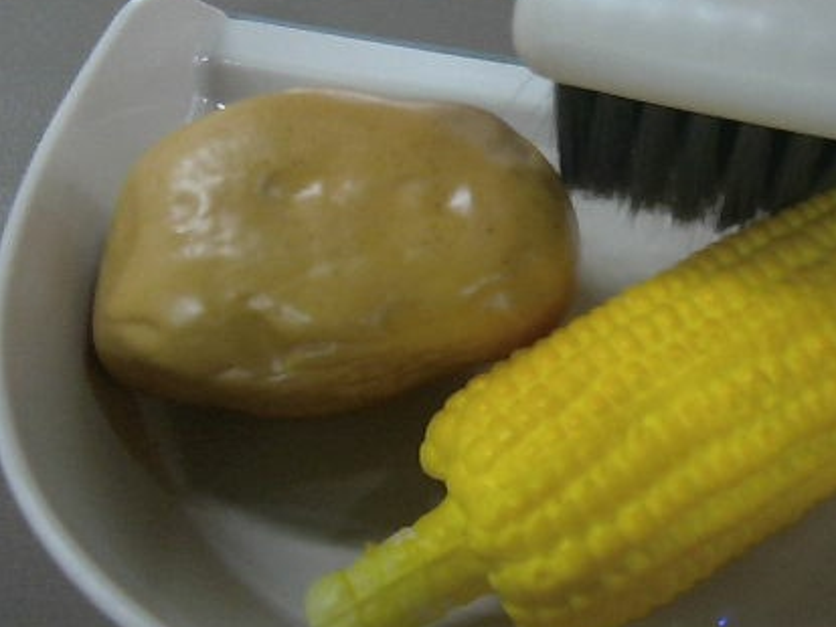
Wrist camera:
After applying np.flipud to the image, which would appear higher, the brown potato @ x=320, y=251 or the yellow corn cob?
The yellow corn cob
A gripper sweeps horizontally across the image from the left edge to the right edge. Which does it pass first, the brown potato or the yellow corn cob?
The brown potato
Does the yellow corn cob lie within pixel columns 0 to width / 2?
No
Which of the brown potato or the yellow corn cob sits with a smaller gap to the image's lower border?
The yellow corn cob
